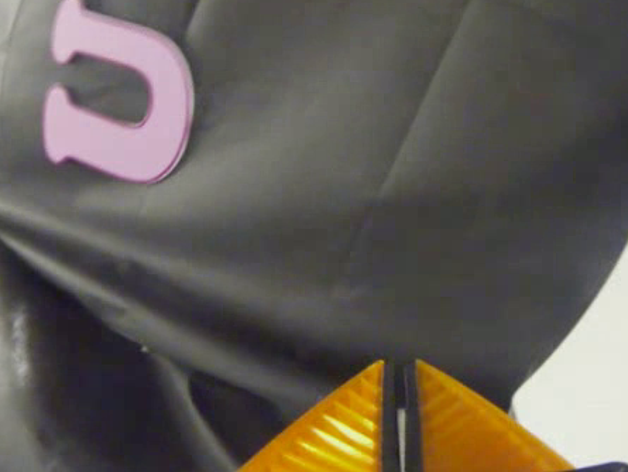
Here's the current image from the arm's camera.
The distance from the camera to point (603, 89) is 357 millimeters.
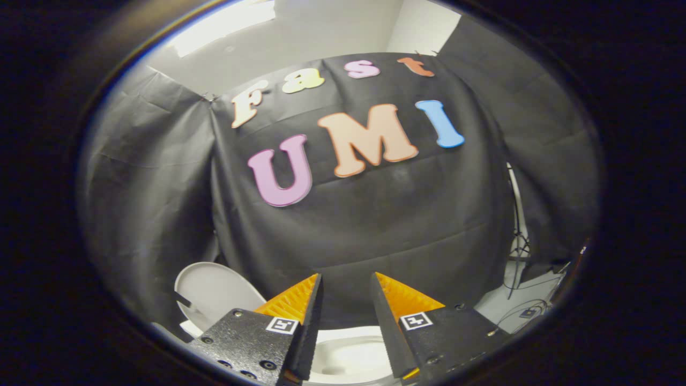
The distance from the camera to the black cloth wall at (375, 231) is 559 millimeters.
